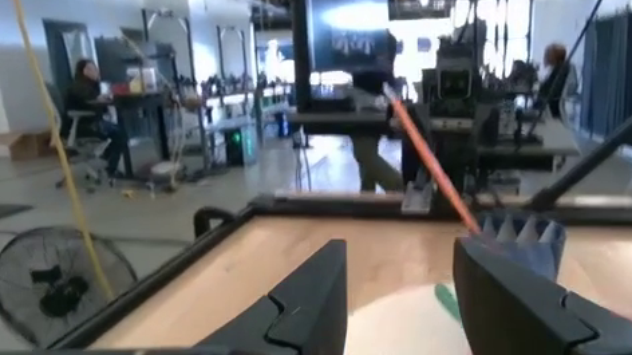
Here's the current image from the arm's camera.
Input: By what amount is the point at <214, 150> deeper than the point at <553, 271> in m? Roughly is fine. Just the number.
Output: 4.9
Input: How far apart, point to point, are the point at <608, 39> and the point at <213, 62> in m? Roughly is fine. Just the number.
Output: 4.2
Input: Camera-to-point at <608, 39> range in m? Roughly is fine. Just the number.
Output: 3.7
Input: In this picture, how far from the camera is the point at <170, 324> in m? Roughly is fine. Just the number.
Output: 0.5
